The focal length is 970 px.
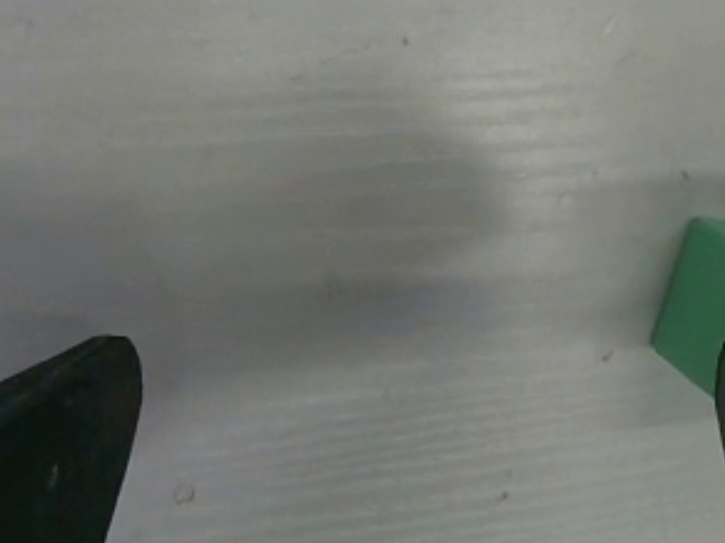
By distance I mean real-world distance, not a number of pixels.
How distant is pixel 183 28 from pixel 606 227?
0.276 ft

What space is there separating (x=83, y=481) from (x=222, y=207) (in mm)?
47

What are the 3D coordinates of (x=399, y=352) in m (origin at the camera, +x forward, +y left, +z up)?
(0.176, -0.007, -0.014)

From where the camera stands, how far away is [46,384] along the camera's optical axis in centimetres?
12.8

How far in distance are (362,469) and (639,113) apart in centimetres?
8.3

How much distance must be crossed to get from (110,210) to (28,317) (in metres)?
0.021

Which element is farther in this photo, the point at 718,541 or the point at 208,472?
the point at 718,541

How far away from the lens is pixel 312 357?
17.2cm

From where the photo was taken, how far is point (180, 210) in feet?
0.513

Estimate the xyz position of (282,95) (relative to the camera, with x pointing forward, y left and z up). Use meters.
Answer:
(0.154, 0.012, 0.028)

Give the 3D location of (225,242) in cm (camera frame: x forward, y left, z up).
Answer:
(16.0, 2.2, 0.5)

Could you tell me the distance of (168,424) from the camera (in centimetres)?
16.9

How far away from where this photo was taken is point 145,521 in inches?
6.87

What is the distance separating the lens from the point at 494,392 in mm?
185

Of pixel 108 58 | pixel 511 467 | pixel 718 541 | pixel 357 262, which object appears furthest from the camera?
pixel 718 541

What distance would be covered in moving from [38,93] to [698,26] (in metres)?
0.112

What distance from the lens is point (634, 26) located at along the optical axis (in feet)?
0.544

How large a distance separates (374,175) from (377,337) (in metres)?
0.030

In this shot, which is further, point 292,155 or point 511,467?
point 511,467

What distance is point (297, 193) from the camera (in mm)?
160

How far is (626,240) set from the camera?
18.1 centimetres

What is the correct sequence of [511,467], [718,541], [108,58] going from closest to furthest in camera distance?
[108,58], [511,467], [718,541]

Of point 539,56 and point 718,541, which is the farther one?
point 718,541
